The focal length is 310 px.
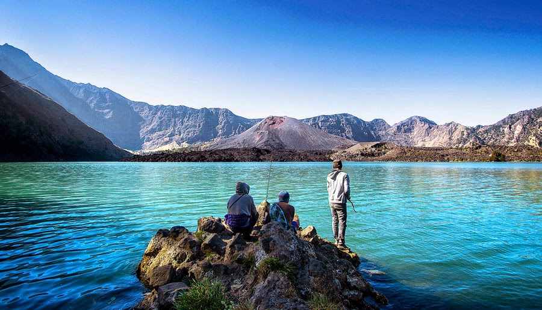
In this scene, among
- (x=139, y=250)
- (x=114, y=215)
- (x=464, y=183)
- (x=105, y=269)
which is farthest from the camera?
(x=464, y=183)

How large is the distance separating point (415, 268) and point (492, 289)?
1905mm

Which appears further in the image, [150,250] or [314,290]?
[150,250]

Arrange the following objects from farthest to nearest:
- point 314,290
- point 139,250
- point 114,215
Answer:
point 114,215
point 139,250
point 314,290

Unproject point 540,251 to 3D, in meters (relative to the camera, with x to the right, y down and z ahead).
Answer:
(9.31, 3.35, 10.66)

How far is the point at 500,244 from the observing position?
1146cm

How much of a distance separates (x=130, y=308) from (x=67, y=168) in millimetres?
84116

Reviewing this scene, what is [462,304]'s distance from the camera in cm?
682

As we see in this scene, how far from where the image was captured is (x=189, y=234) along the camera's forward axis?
8734 mm

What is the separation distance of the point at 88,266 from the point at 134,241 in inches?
117

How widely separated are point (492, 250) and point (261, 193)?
762 inches

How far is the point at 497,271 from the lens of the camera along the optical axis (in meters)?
8.82

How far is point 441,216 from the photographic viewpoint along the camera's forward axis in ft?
55.9

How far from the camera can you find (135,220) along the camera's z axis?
15.9 meters

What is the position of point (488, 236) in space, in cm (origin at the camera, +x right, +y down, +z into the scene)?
(890, 333, 1266)

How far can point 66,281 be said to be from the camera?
7852mm

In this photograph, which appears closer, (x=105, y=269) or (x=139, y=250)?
(x=105, y=269)

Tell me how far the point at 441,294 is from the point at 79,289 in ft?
28.4

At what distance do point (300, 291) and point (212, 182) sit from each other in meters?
35.6

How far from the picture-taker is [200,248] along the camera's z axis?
7918 millimetres

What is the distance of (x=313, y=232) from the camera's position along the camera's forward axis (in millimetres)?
9336

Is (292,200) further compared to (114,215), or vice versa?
(292,200)

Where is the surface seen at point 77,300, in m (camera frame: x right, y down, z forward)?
(-4.31, 3.24, 6.86)
